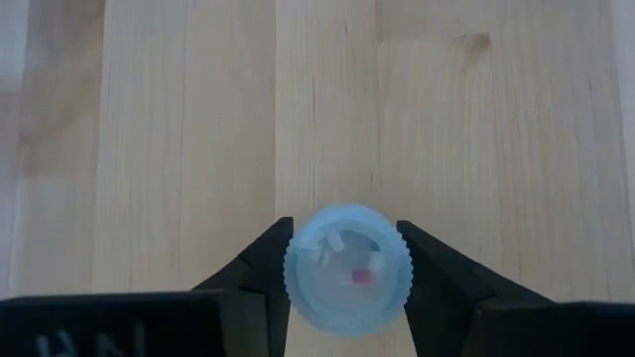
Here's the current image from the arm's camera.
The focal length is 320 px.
**Estimate the camera's range to the white ribbed cap near (346,268). Answer in centimeters. Just the number.**
8.1

**Depth comparison between pixel (404,268) and pixel (572,279): which is farther?**
pixel (572,279)

**Is pixel (587,70) at a shallower depth than pixel (338,250)?**
no

**Which one is less deep in the scene, pixel (474,185) or pixel (19,271)?**
pixel (474,185)

**Say the depth of pixel (297,82). Answer in centimeters. Just the number.**
14.9

**Please compute the straight-line distance between pixel (338,250) and the white ribbed cap near (346,268). Answer in centimeters. Just the number.**
0.5

**Can you estimate how far pixel (19,271) is from pixel (404,268), in centimeters? Just the number.**
19.7

**If I drew a straight line from pixel (297,82) to pixel (474,185), how long would it be, in centimeters? Just the number.**
9.0

